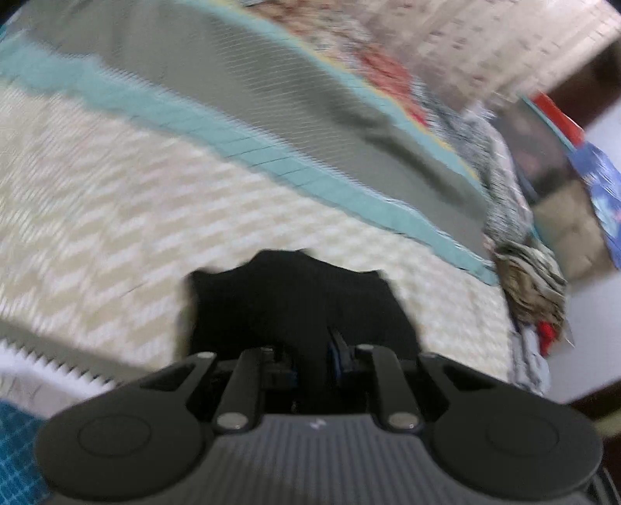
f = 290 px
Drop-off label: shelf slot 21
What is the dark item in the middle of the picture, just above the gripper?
A bunched-up black cloth
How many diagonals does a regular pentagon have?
A regular pentagon has five diagonals.
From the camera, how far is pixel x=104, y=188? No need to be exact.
About 0.21 m.
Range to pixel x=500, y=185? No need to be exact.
About 0.87 m.
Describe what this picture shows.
A black gripper is in front of a bunched-up black cloth on a cream patterned surface, with a grey and light blue textile and piles of fabric behind it.
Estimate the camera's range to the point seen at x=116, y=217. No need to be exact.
About 0.21 m.
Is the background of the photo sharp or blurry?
The background is blurry.
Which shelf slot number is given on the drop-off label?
Slot 21
